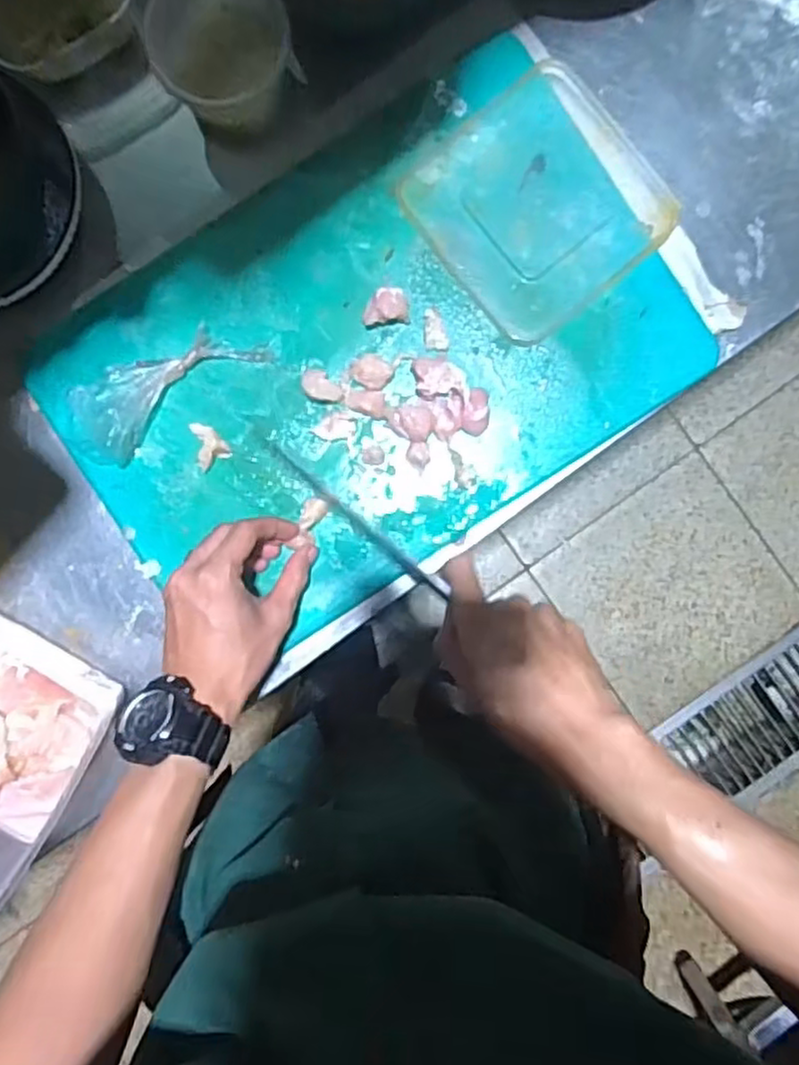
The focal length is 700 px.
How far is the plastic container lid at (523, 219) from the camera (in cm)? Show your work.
Edge pixels: (449, 273), (622, 130)
Actual size ≈ 16.6 cm
Apparent size = sqrt((622 - 449)^2 + (273 - 130)^2) = 224 px
Depth = focal length * actual size / apparent size = 700 * 16.6 / 224 = 51.9 cm
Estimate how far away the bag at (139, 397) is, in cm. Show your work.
Edge pixels: (106, 462), (260, 350)
Actual size ≈ 13.8 cm
Apparent size = sqrt((260 - 106)^2 + (462 - 350)^2) = 190 px
Depth = focal length * actual size / apparent size = 700 * 13.8 / 190 = 50.8 cm
